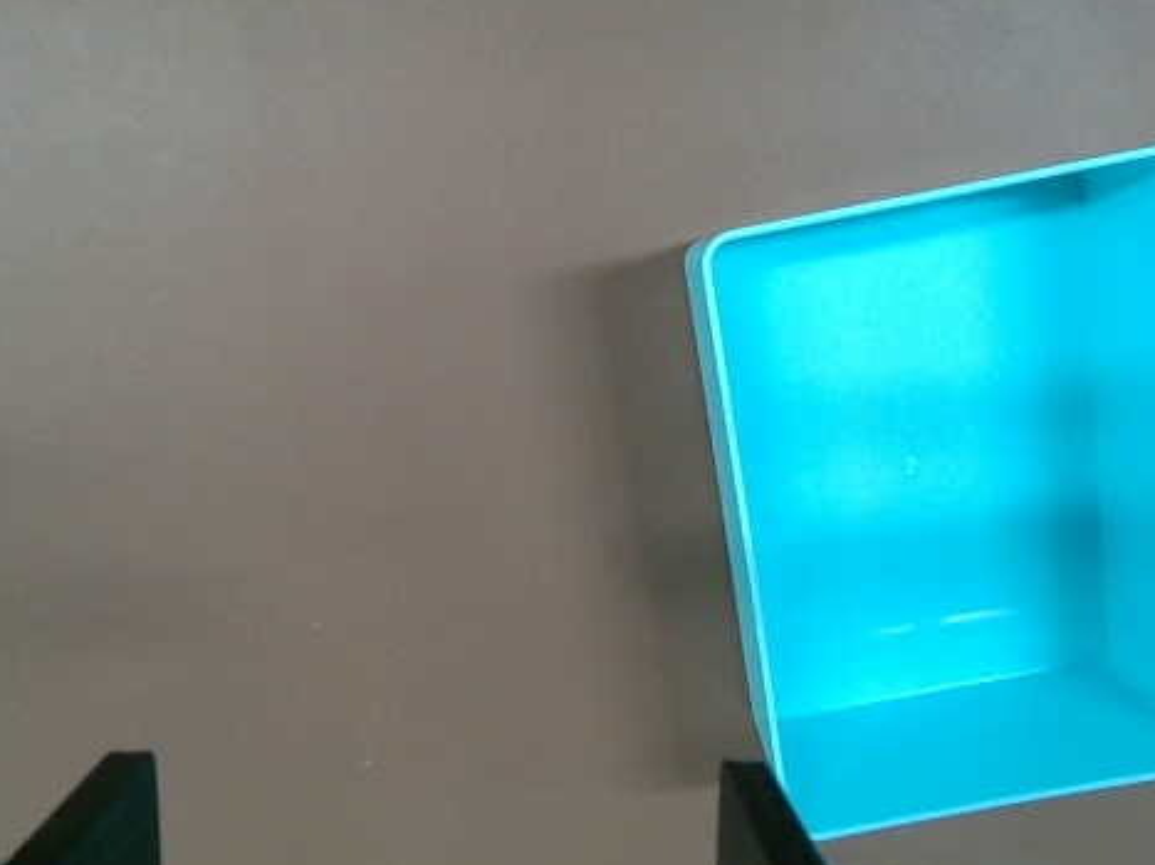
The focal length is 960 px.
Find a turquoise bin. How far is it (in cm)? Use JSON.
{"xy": [975, 386], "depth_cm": 54.7}
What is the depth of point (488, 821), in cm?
61.1
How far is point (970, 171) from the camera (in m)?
0.52
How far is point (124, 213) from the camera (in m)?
0.52
